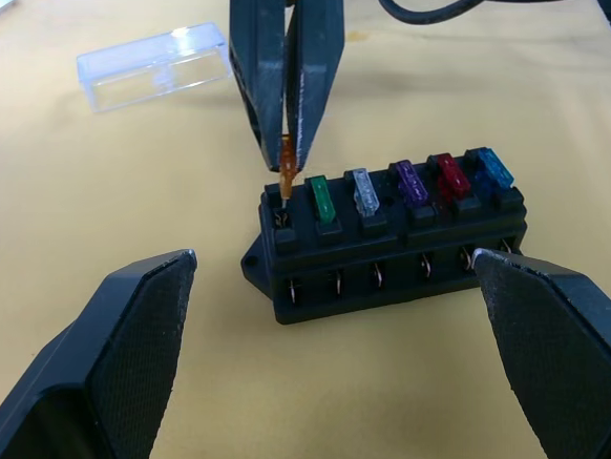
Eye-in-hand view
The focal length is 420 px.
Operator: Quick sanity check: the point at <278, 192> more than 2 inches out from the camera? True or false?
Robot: True
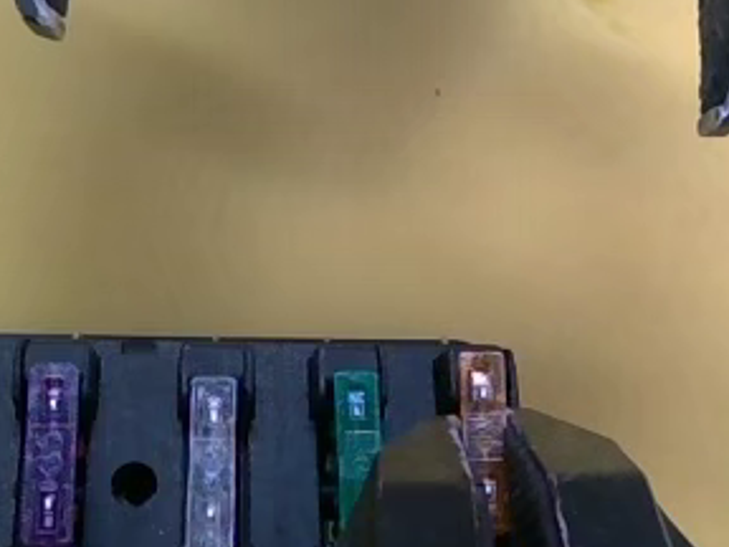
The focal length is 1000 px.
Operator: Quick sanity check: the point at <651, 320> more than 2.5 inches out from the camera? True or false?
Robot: True
